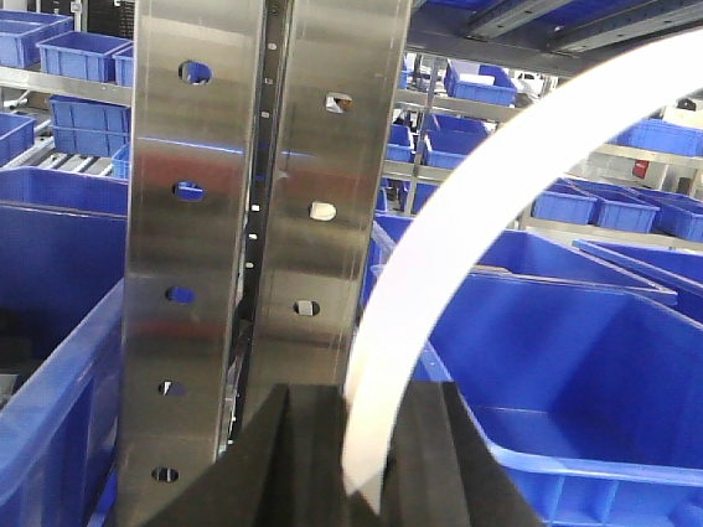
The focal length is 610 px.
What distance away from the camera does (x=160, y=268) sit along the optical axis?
267mm

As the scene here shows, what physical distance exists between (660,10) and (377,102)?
0.628 m

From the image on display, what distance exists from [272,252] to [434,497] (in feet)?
0.660

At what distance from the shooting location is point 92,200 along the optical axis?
102.7 cm

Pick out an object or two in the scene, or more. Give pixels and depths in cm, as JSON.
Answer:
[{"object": "PVC pipe", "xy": [465, 203], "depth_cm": 9.7}, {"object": "open blue bin", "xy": [666, 500], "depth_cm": 30.7}, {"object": "blue crate", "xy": [34, 388], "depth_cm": 27.4}]

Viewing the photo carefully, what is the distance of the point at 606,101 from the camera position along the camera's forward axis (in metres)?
0.092

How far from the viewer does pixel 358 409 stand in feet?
0.324

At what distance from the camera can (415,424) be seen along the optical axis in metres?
0.098

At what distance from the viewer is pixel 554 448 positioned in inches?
26.13

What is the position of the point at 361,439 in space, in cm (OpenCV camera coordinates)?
(0.2, 2.8, 9.8)

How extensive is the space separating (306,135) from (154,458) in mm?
174

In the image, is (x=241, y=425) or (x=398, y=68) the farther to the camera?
(x=241, y=425)

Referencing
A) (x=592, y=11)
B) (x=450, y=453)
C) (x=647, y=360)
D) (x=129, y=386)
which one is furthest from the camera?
(x=592, y=11)

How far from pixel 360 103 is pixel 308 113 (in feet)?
0.073

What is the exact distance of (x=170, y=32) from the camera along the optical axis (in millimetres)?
230

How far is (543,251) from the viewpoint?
1.071m

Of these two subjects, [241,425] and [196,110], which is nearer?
[196,110]

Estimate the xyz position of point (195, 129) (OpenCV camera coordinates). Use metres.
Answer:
(-0.063, -0.054, 0.245)
